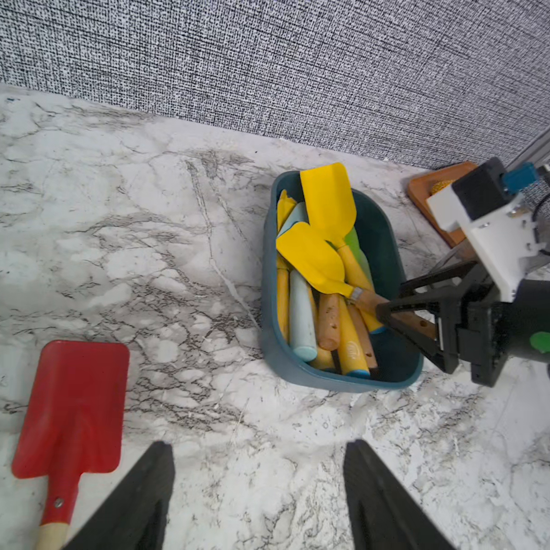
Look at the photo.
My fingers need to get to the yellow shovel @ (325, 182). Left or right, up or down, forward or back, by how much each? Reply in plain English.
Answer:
In the tool frame, the yellow shovel @ (325, 182) is offset from the fingertips by 84 mm to the right, 21 mm up and 306 mm forward.
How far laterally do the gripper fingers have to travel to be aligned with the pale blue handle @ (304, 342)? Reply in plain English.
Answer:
Seen from the wrist camera, the pale blue handle @ (304, 342) is offset from the fingertips by 46 mm to the right.
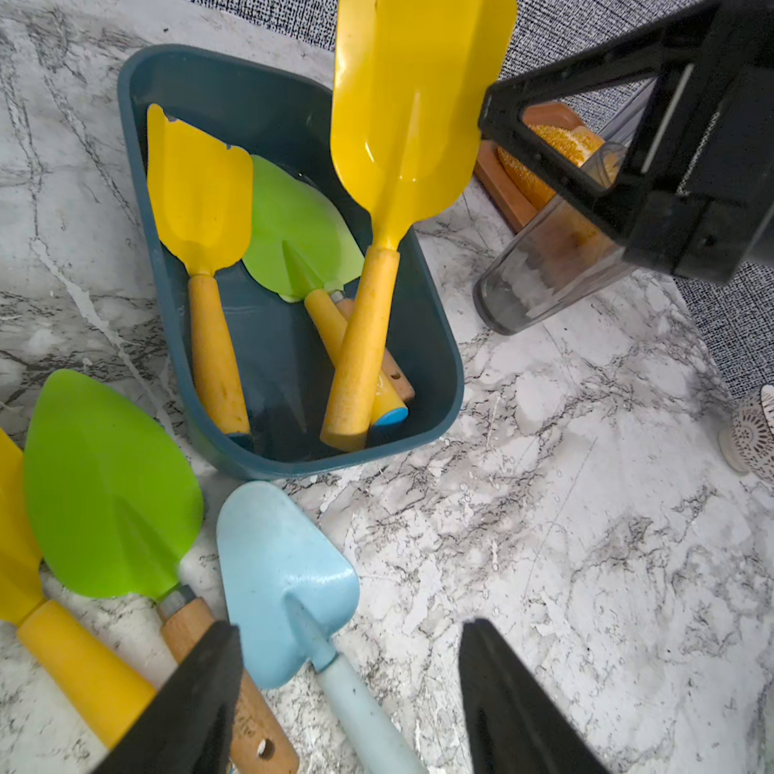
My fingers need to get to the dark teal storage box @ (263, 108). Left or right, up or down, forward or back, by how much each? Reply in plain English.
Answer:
In the tool frame, the dark teal storage box @ (263, 108) is offset from the fingertips by 53 mm to the left, 116 mm up and 273 mm forward.
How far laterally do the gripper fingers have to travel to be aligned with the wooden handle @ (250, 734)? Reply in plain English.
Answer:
Seen from the wrist camera, the wooden handle @ (250, 734) is offset from the fingertips by 38 mm to the left.
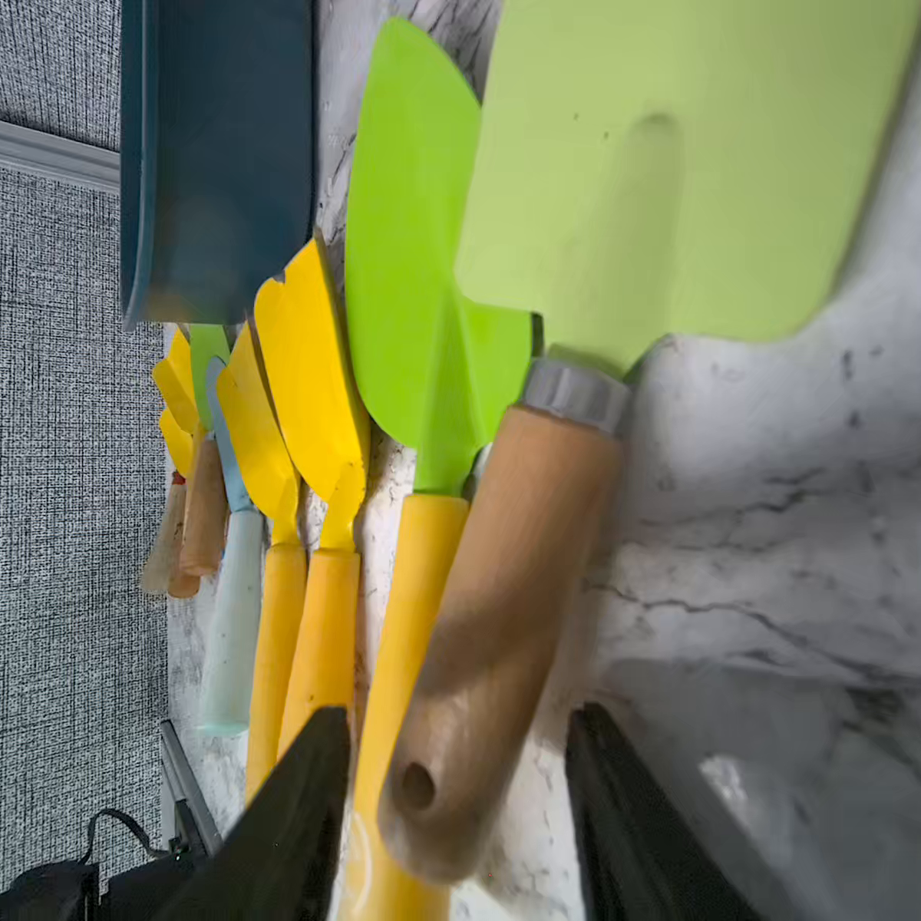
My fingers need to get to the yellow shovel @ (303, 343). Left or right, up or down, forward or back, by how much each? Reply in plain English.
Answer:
In the tool frame, the yellow shovel @ (303, 343) is offset from the fingertips by 58 mm to the left, 34 mm up and 125 mm forward.
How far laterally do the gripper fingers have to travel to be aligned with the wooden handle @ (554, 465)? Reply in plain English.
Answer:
Seen from the wrist camera, the wooden handle @ (554, 465) is offset from the fingertips by 16 mm to the right.
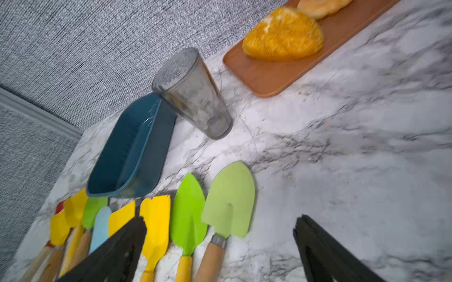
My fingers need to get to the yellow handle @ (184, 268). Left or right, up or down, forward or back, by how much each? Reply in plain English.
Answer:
In the tool frame, the yellow handle @ (184, 268) is offset from the fingertips by 48 mm to the left, 152 mm down and 52 mm forward.
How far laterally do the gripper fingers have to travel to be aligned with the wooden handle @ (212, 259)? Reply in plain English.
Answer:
Seen from the wrist camera, the wooden handle @ (212, 259) is offset from the fingertips by 10 mm to the left.
